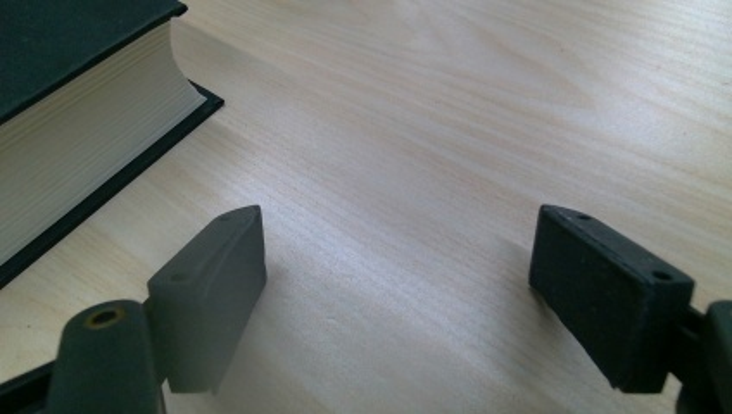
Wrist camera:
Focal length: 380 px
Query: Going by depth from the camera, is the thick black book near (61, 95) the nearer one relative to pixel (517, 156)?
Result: Yep.
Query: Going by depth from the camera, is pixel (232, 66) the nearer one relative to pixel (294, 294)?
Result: Nope.
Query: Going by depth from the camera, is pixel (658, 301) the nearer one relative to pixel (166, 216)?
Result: Yep.
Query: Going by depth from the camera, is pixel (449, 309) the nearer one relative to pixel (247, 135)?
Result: Yep.
